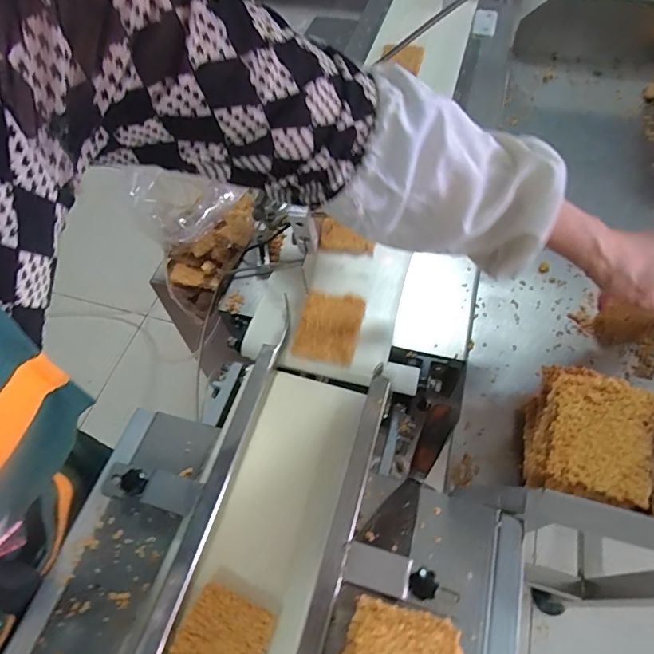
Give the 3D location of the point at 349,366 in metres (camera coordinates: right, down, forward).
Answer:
(0.025, 0.044, 0.509)

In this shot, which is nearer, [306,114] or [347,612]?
[306,114]

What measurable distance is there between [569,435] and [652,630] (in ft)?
3.11

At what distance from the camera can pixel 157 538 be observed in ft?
1.36

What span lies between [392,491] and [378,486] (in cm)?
1.3

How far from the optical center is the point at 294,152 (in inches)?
10.47

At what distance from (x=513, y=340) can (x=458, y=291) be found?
0.08 metres

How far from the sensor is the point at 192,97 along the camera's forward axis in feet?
0.70

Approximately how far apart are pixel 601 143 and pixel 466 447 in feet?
1.84

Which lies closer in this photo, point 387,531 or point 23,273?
point 23,273

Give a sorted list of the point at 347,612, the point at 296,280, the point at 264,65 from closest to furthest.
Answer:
1. the point at 264,65
2. the point at 347,612
3. the point at 296,280

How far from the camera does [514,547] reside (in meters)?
0.40

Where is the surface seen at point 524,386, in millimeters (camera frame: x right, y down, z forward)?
(208, 63, 486)

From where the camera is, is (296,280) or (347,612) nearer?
(347,612)

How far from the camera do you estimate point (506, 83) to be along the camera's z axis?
78.2cm

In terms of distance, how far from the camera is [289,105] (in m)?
0.24

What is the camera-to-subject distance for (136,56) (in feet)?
0.61

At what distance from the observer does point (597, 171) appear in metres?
0.68

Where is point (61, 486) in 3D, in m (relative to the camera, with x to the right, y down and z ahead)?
(-0.241, 0.144, 0.417)

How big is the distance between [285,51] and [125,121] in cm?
8.5

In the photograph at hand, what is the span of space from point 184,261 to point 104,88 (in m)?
0.49

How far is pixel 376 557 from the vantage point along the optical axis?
381 mm

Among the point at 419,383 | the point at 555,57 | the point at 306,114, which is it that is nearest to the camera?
the point at 306,114
